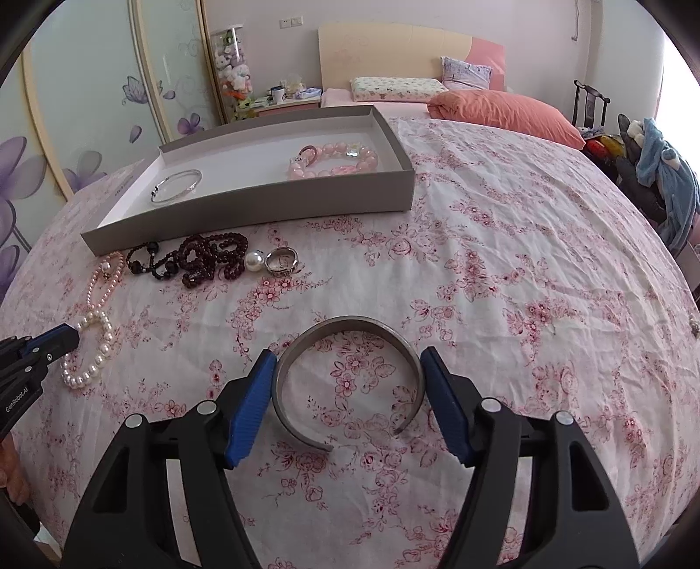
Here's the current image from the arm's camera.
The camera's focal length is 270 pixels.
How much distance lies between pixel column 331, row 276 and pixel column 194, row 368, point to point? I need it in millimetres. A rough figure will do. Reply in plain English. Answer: That's roughly 95 millimeters.
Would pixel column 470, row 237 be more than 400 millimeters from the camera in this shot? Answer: No.
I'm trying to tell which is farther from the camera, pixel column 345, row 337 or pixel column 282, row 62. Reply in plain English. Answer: Pixel column 282, row 62 is more distant.
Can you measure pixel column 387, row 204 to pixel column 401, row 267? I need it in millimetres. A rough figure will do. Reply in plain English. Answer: approx 54 millimeters
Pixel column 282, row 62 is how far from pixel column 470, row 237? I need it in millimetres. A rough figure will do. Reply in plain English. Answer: Best guess: 2217 millimeters.
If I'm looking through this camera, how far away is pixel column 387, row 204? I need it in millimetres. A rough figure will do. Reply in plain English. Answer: It's 186 millimeters away.
